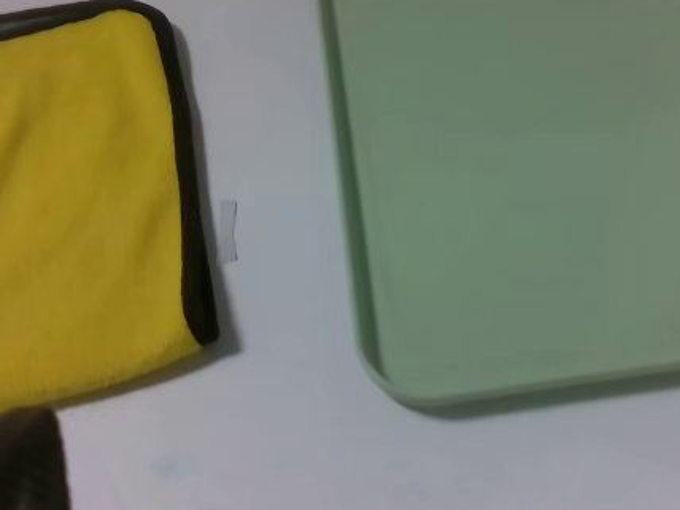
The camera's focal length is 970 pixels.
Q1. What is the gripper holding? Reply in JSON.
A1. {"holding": null}

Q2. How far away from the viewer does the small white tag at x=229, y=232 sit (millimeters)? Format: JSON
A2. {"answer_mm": 487}

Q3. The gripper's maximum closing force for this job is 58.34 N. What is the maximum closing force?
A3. 58.34 N

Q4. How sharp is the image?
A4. The image is somewhat soft and slightly blurry.

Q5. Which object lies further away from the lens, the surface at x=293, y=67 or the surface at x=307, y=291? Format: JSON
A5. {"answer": "surface at x=293, y=67"}

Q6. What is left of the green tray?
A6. A yellow cloth with a dark border lies to the left of the tray.

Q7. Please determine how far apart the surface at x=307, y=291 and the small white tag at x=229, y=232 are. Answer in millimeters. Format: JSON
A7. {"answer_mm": 56}

